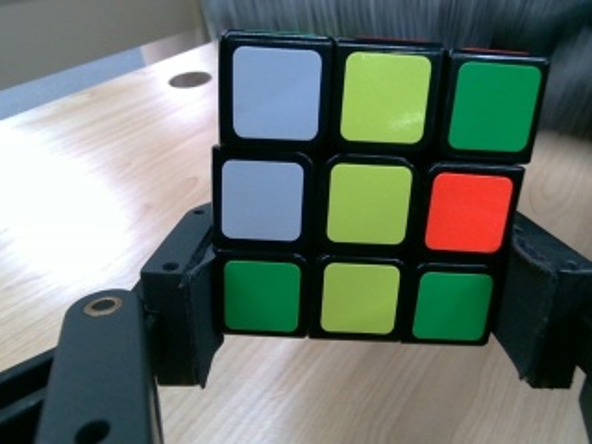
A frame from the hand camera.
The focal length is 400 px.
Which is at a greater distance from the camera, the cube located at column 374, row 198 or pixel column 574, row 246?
pixel column 574, row 246
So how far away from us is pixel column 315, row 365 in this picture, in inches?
7.4
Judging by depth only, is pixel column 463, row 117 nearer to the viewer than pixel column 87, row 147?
yes
